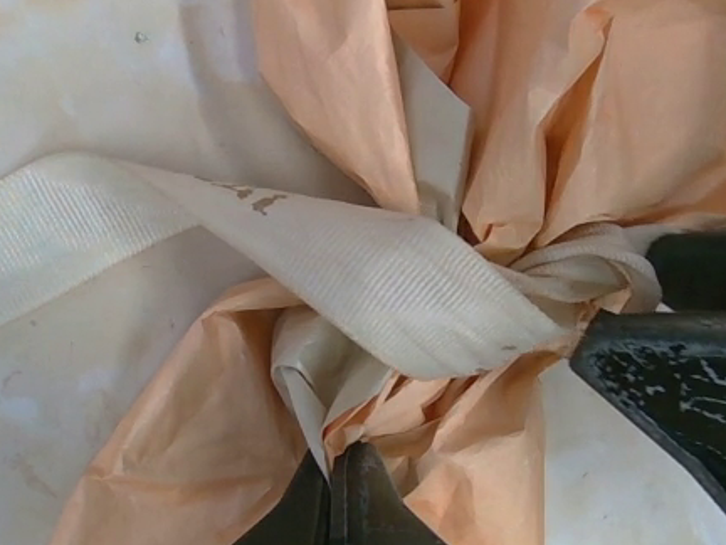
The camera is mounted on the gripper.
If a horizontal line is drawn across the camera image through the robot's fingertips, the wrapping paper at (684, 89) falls above it.
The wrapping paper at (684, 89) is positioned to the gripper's right.
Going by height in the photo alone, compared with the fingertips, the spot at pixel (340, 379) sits higher.
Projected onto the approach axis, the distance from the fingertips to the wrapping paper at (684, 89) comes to 4 centimetres.
